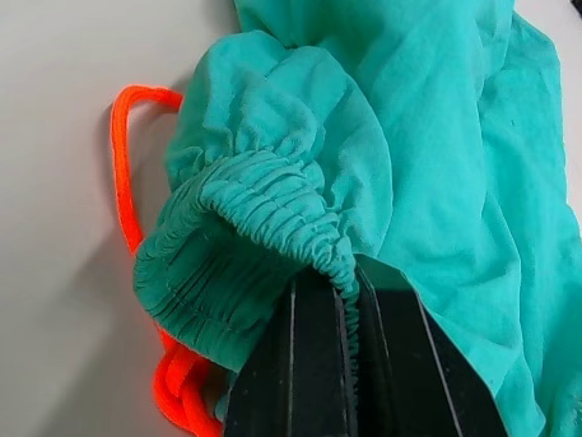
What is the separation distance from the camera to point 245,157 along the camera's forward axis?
10.0 centimetres

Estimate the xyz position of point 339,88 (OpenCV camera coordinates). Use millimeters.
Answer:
(14, -38, 148)

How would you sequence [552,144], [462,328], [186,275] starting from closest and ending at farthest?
[186,275] → [462,328] → [552,144]

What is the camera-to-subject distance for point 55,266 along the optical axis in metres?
0.134

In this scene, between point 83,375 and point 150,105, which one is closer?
point 83,375

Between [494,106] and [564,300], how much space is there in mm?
101

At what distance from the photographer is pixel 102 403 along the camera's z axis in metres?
0.119

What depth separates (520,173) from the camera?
0.727 feet

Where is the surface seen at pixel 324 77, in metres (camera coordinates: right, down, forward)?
(0.010, -0.042, 0.149)

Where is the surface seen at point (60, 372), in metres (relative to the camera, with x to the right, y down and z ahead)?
(-0.055, 0.037, 0.120)

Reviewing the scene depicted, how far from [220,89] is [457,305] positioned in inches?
3.73

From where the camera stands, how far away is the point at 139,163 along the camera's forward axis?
162 mm

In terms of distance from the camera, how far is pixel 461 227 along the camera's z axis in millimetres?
156

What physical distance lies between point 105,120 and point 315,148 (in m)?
0.080

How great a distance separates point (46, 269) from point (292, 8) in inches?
5.03

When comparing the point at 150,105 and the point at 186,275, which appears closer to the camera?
the point at 186,275

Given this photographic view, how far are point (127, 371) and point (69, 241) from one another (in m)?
0.041

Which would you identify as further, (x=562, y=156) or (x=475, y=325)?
(x=562, y=156)

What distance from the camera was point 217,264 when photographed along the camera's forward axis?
0.332ft

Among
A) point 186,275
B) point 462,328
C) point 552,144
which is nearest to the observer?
point 186,275

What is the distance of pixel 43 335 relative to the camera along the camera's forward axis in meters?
0.123

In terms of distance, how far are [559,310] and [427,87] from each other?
0.111 metres

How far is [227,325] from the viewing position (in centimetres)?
10.2
